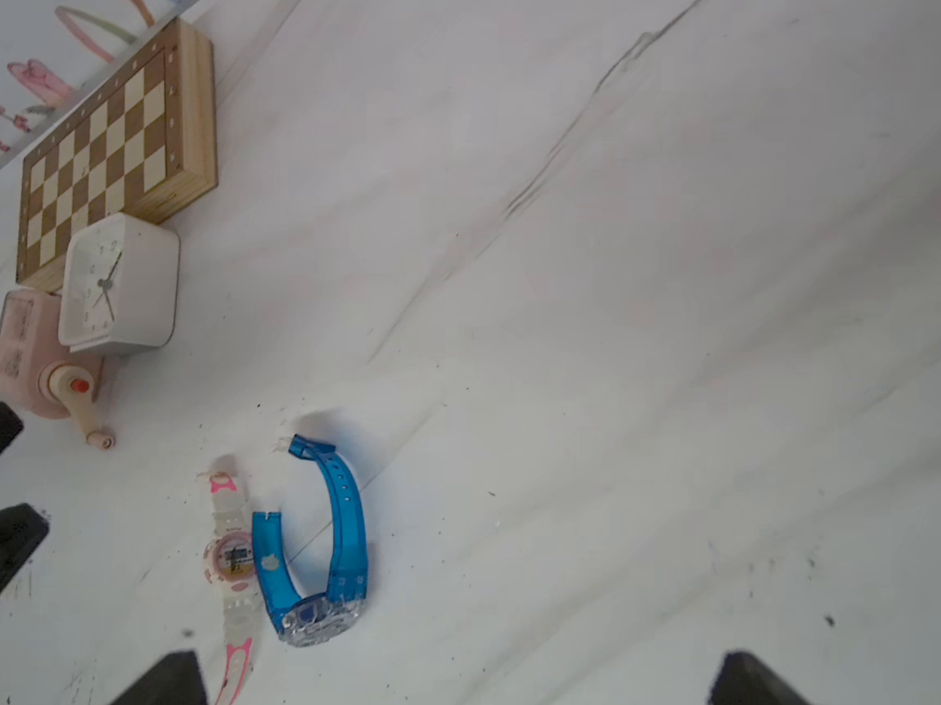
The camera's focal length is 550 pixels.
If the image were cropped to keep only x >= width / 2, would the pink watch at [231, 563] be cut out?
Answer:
Yes.
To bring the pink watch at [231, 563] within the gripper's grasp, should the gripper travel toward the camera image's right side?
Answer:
No.
